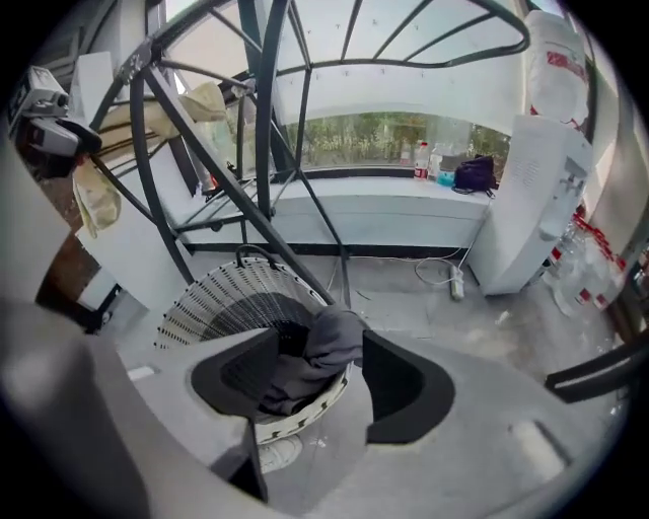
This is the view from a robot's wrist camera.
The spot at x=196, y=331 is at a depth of 13.9 in.
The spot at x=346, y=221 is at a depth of 30.4 in.
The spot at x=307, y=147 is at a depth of 33.8 in.
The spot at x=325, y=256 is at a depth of 38.2 in.
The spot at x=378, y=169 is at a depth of 32.1 in.
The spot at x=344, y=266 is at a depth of 32.2 in.
